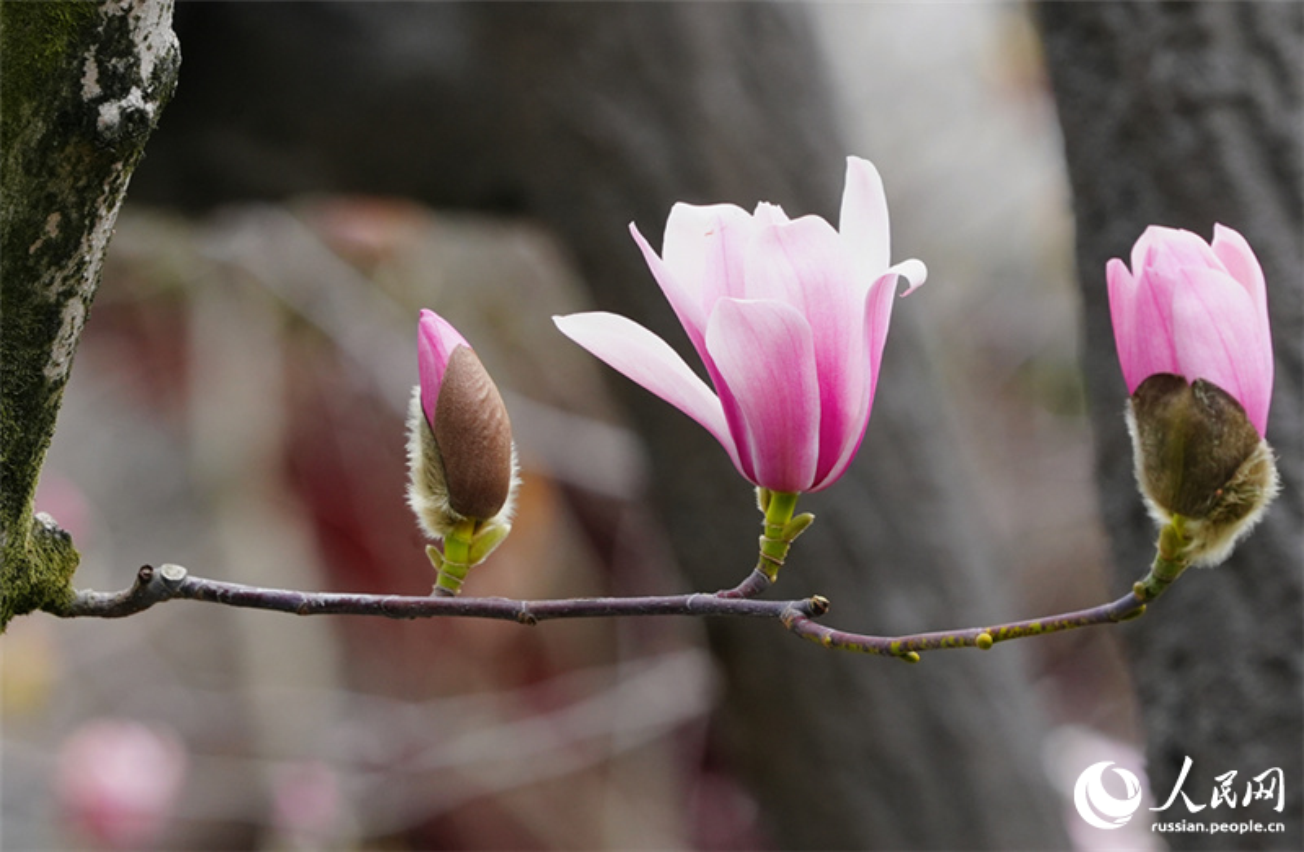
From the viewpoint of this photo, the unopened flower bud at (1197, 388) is 15 inches away.
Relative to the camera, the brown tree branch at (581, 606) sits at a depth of 15 inches.
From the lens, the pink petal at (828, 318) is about 16 inches away.
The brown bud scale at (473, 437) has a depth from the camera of 16 inches.
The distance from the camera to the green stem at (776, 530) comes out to 16 inches.
